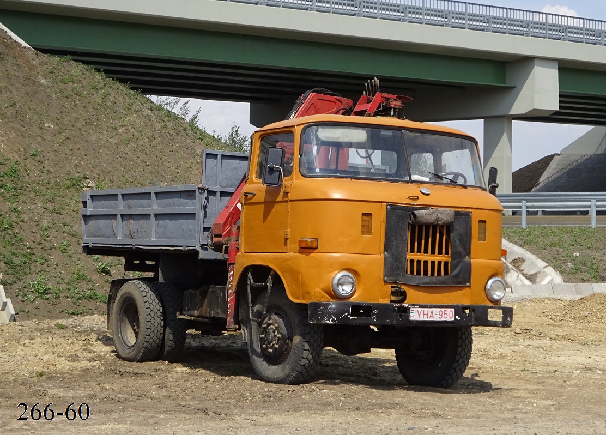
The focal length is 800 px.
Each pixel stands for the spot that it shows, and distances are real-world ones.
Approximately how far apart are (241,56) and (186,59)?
80.0 inches

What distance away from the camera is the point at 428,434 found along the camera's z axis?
19.5 feet

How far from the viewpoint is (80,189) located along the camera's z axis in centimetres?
2100

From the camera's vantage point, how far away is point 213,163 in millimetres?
9750

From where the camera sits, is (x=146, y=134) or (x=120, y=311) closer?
(x=120, y=311)

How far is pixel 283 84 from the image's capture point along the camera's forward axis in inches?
1328

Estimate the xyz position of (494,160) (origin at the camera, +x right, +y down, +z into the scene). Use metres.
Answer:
(8.77, -2.61, 36.69)

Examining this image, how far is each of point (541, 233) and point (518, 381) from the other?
1212 centimetres

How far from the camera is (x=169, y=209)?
9.94m

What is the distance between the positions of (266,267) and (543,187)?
4930 cm

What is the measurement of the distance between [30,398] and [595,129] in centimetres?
5376

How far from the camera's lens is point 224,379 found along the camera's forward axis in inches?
345

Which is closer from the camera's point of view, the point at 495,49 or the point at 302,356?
the point at 302,356

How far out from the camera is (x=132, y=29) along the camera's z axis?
1093 inches

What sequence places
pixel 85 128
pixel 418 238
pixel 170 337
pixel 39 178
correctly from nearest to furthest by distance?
pixel 418 238 < pixel 170 337 < pixel 39 178 < pixel 85 128

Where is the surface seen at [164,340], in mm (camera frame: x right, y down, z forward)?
(-1775, 1572, 10258)

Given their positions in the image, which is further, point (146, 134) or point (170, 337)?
point (146, 134)

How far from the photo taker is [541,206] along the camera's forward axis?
22234mm

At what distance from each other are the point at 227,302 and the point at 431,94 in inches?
1155

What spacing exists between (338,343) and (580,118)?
4198cm

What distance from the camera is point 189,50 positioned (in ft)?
93.3

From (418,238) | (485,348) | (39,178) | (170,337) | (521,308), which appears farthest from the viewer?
(39,178)

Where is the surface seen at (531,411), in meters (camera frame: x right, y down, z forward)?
(2.03, 1.73, 7.12)
